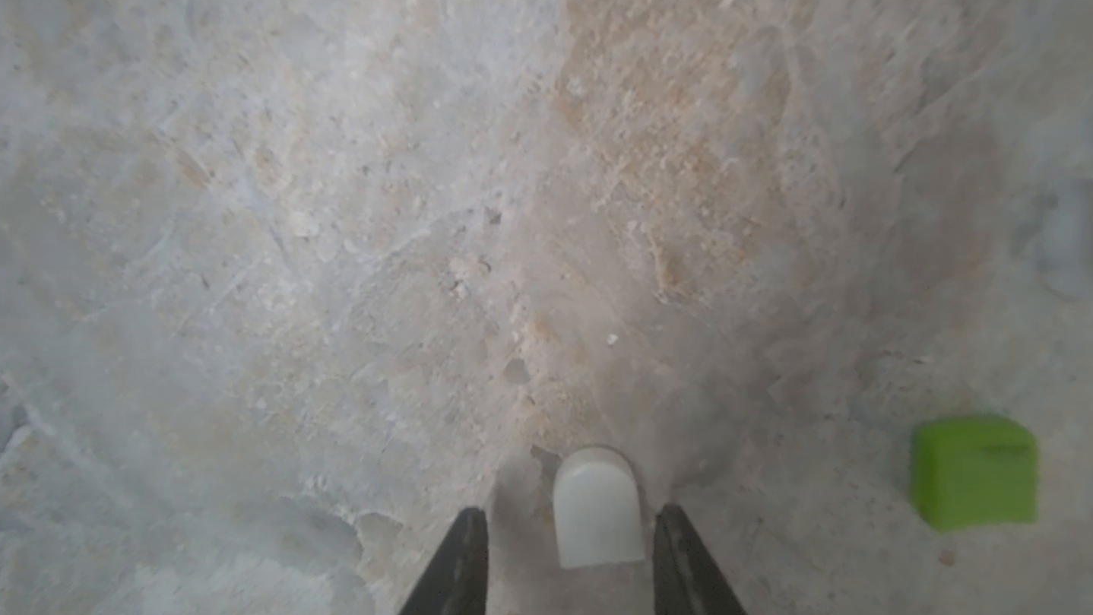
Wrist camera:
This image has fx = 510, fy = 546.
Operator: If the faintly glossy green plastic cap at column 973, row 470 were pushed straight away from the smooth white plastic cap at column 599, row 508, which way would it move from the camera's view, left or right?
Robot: right
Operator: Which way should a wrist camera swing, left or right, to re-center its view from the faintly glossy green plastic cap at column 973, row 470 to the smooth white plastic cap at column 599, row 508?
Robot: left
